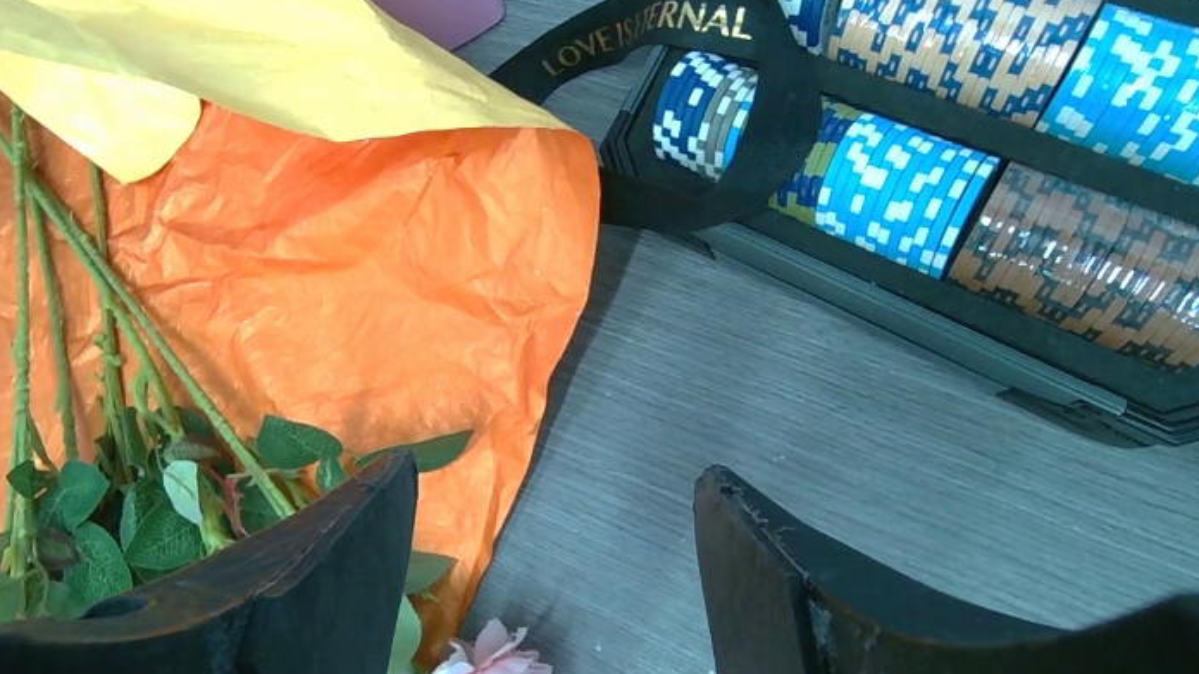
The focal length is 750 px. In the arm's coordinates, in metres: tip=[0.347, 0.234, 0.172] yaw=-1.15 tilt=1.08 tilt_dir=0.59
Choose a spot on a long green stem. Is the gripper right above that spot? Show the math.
Long green stem: at (57, 209)
Where the gripper would land: (677, 498)
Offset right in the picture ≈ -0.330 m
Offset up in the picture ≈ 0.154 m
Picture right, in the arm's axes = (cos(yaw), sin(yaw)) = (cos(-1.15), sin(-1.15)) = (0.408, -0.913)
Picture up, in the arm's axes = (-sin(yaw), cos(yaw)) = (0.913, 0.408)
Move = offset right * picture right + offset up * picture up = -0.330 * (0.408, -0.913) + 0.154 * (0.913, 0.408) = (0.006, 0.364) m
New position = tip + move = (0.347, 0.234) + (0.006, 0.364) = (0.353, 0.598) m
Distance to move = sqrt(0.006^2 + 0.364^2) = 0.364 m
Lined up (within 0.02 m)? 0.364 >= 0.02, so no
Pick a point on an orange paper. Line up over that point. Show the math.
Orange paper: at (355, 273)
Where the gripper would land: (677, 498)
Offset right in the picture ≈ -0.143 m
Offset up in the picture ≈ 0.101 m
Picture right, in the arm's axes = (cos(yaw), sin(yaw)) = (cos(-1.15), sin(-1.15)) = (0.408, -0.913)
Picture up, in the arm's axes = (-sin(yaw), cos(yaw)) = (0.913, 0.408)
Move = offset right * picture right + offset up * picture up = -0.143 * (0.408, -0.913) + 0.101 * (0.913, 0.408) = (0.034, 0.172) m
New position = tip + move = (0.347, 0.234) + (0.034, 0.172) = (0.381, 0.406) m
Distance to move = sqrt(0.034^2 + 0.172^2) = 0.175 m
Already lined up (within 0.02 m)? 0.175 >= 0.02, so no
